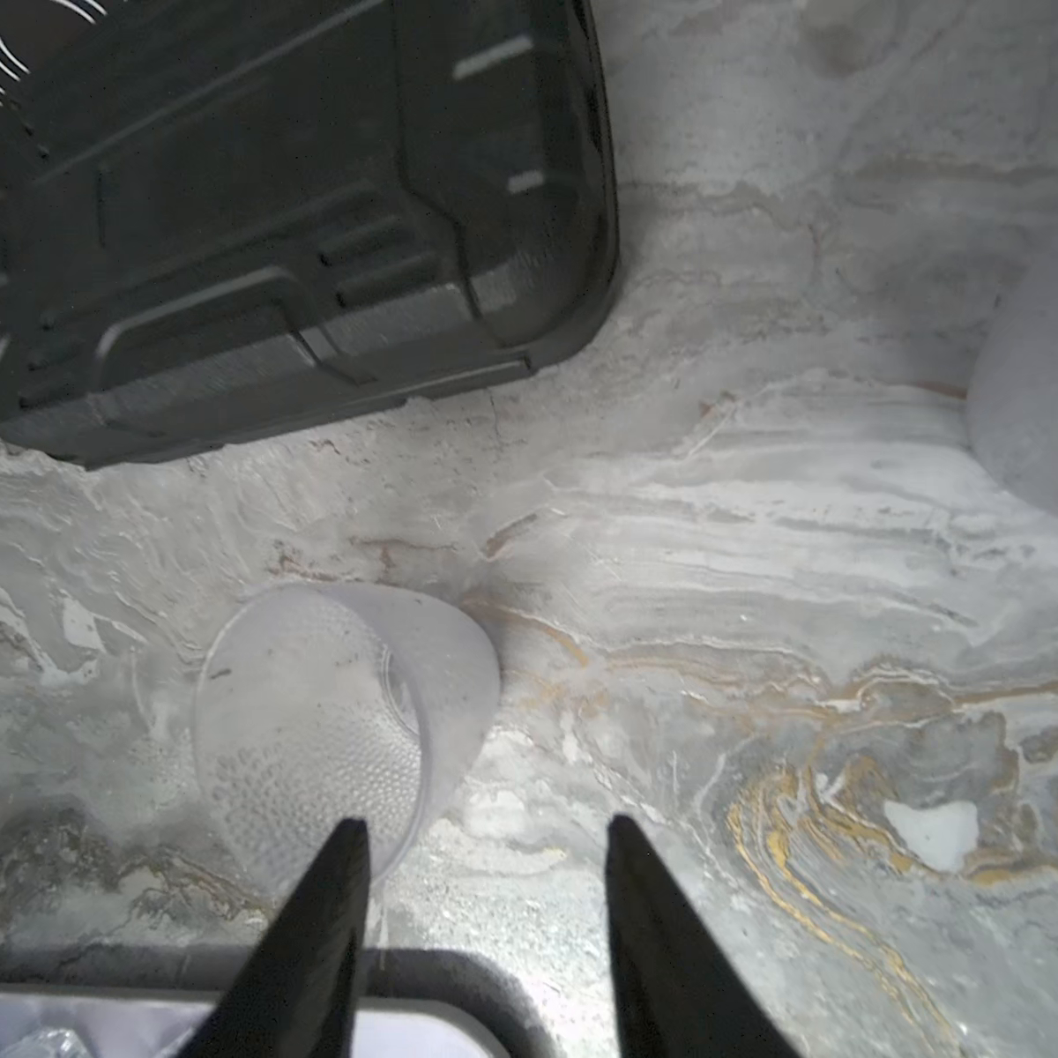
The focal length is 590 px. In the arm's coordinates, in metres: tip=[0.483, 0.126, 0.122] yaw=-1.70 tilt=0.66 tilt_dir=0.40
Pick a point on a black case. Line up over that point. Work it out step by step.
Black case: at (294, 204)
Where the gripper would land: (613, 714)
Offset right in the image ~ -0.077 m
Offset up in the image ~ 0.141 m
Image right, in the arm's axes = (cos(yaw), sin(yaw)) = (cos(-1.70), sin(-1.70)) = (-0.129, -0.992)
Image up, in the arm's axes = (-sin(yaw), cos(yaw)) = (0.992, -0.129)
Move = offset right * image right + offset up * image up = -0.077 * (-0.129, -0.992) + 0.141 * (0.992, -0.129) = (0.150, 0.058) m
Target = tip + move = (0.483, 0.126) + (0.150, 0.058) = (0.633, 0.184) m
Length of the move = sqrt(0.150**2 + 0.058**2) = 0.161 m
Lined up already (within 0.02 m)? 0.161 >= 0.02, so no
